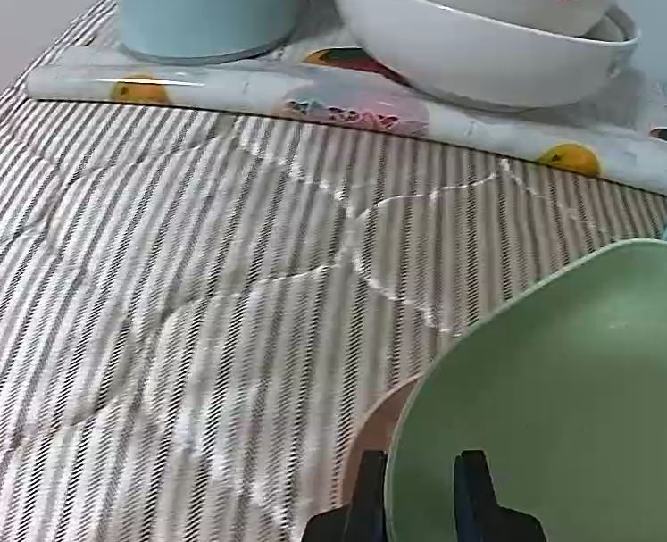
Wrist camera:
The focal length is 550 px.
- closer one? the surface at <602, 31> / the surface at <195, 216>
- Looks like the surface at <195, 216>.
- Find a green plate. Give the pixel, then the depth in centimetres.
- <626, 387>, 13.8 centimeters
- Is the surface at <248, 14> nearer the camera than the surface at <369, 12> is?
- no
